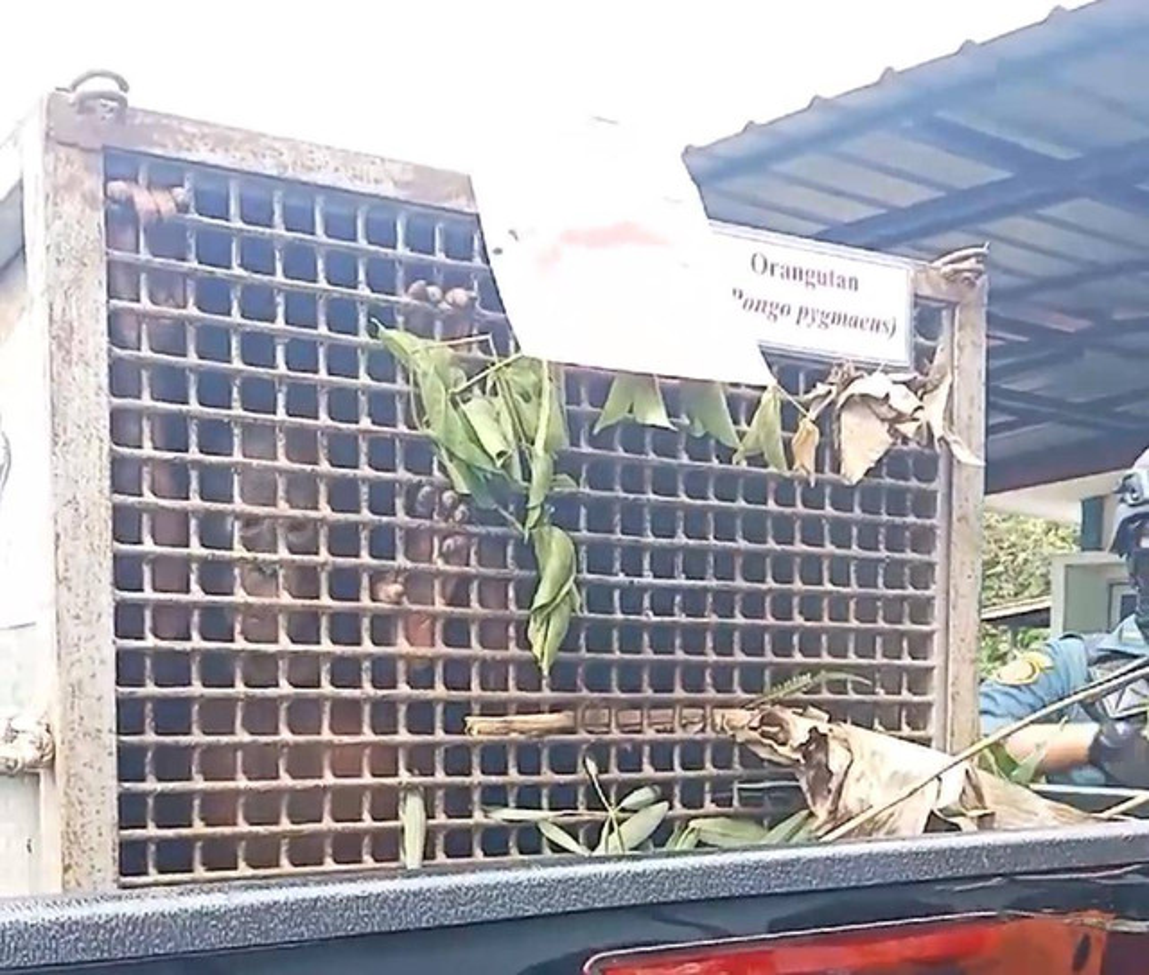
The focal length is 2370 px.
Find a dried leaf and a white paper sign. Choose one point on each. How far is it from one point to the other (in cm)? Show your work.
Dried leaf: at (882, 778), depth: about 271.5 cm
White paper sign: at (609, 257), depth: about 268.7 cm
Gap in the image plane: about 67.0 cm
Depth gap = 271.5 - 268.7 = 2.8 cm
Total distance = sqrt(gap in the image plane^2 + depth gap^2) = sqrt(67.0^2 + 2.8^2) = 67.1 cm
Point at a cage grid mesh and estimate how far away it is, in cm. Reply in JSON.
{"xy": [415, 584], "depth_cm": 259.8}
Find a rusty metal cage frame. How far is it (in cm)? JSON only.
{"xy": [87, 431], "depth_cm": 240.3}
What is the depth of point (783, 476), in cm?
285.0
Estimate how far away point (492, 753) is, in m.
2.646
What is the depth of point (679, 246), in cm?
272.5
